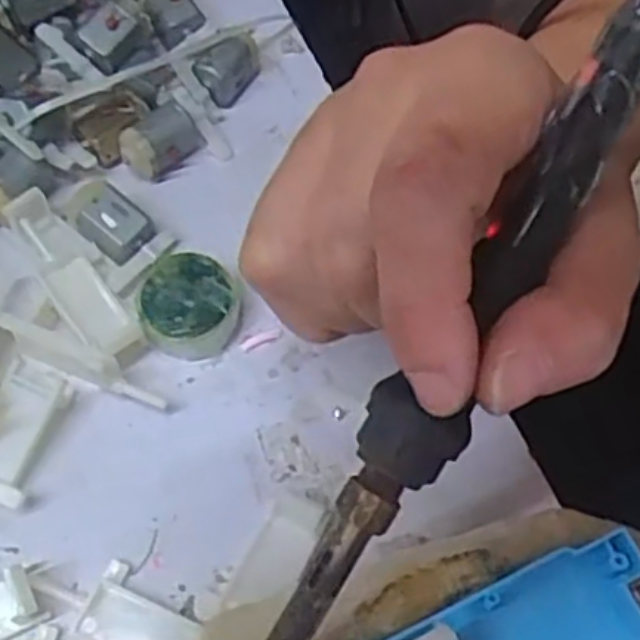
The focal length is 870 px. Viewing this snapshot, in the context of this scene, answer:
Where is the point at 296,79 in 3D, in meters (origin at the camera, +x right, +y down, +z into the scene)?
(-0.009, -0.097, 0.353)

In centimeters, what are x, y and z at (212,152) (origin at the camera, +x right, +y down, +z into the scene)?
(-4.1, -6.3, 33.4)

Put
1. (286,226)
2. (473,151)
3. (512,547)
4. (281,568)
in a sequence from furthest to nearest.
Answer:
1. (281,568)
2. (512,547)
3. (286,226)
4. (473,151)

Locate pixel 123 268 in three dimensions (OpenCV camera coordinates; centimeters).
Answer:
(-6.8, -1.8, 30.3)

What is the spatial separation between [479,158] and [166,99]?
0.195 m

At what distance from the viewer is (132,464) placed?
10.95 inches

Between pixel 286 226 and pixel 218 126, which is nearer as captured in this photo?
pixel 286 226

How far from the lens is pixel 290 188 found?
0.202m

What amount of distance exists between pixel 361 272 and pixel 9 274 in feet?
0.579

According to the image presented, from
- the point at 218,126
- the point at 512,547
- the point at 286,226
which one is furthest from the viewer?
the point at 218,126

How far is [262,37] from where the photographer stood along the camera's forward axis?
0.358 metres

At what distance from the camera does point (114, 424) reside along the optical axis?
0.284 m

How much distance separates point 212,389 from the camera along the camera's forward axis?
291 millimetres

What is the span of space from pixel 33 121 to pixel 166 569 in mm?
161

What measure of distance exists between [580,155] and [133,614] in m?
0.175

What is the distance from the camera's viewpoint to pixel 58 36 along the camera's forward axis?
328 mm

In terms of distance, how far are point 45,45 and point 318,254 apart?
0.659 ft

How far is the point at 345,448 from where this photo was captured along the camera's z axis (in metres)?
0.282

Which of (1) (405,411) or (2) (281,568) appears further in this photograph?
(2) (281,568)

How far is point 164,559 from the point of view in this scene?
0.264 meters

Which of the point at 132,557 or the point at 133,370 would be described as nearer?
the point at 132,557

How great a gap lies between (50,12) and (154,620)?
229 millimetres

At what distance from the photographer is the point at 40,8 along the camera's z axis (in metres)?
0.334
